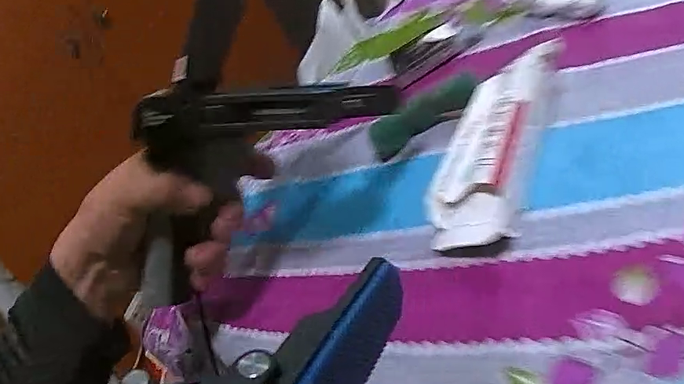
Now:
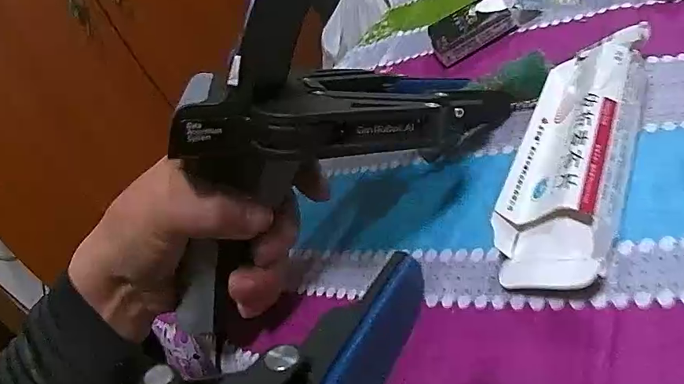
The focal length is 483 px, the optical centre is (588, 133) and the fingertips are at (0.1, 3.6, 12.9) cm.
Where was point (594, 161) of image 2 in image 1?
[507, 148]
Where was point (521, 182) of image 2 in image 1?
[451, 171]
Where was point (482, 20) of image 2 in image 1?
[431, 47]
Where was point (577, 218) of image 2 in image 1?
[491, 192]
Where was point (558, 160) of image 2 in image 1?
[479, 150]
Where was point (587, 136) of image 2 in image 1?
[501, 129]
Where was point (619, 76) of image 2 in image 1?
[531, 82]
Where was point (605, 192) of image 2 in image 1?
[515, 172]
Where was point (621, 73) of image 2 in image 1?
[533, 80]
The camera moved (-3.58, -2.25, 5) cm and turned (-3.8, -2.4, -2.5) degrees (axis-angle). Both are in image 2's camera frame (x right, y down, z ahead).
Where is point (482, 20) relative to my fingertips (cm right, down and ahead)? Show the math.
Match in image 1: (431, 47)
Lens distortion: too large to triangulate
Depth by eye: about 34.0 cm
Right of the camera: about -7.7 cm
Down from the camera: about -8.3 cm
From the fingertips = (right, down, depth) - fingertips = (-7.7, -8.3, 34.0) - (0.1, 3.6, 12.9) = (-7.8, -11.9, 21.1) cm
If I closed now, would that point be between the fingertips? no
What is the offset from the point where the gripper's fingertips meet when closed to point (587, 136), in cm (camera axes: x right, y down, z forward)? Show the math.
Match in image 1: (501, 129)
Lens distortion: small
Without the rotation = (501, 129) rotated by (3.8, 2.4, 2.5) degrees = (522, 94)
Shift in x = 522 - 587 = -65 px
Pixels from centre = 522 - 588 = -66 px
Depth = (focal length * move right - pixels from centre * move ahead) / shift = (483 * (-3.58) - (-66) * 5) / (-65) = (-1729.14 - (-330)) / (-65) = -1399.14 / (-65) = 21.5 cm
Right of the camera = (x - centre x) * depth / focal length = (587 - 588) * 21.5 / 483 = 0.0 cm
Down from the camera = (y - centre y) * depth / focal length = (136 - 133) * 21.5 / 483 = 0.1 cm
From the fingertips = (right, down, depth) - fingertips = (0.0, 0.1, 21.5) - (0.1, 3.6, 12.9) = (-0.1, -3.5, 8.6) cm
If I closed now, would that point be between the fingertips? no
